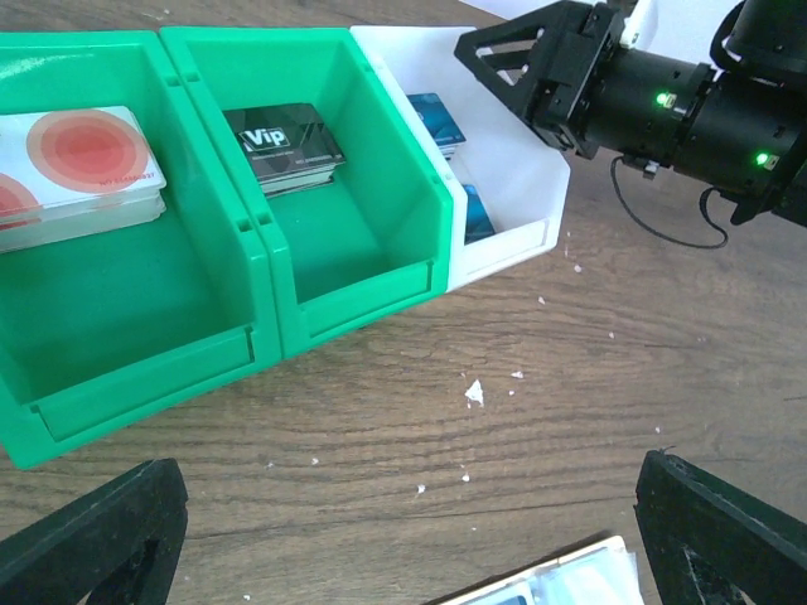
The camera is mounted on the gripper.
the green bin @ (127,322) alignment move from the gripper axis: Left by 15 centimetres / down by 5 centimetres.
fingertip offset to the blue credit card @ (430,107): Right by 2 centimetres / up by 5 centimetres / forward by 38 centimetres.
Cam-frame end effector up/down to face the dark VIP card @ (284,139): Up.
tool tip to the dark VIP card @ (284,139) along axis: 28 centimetres.
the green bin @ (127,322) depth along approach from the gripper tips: 17 centimetres.
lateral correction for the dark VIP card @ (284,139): Left by 8 centimetres.
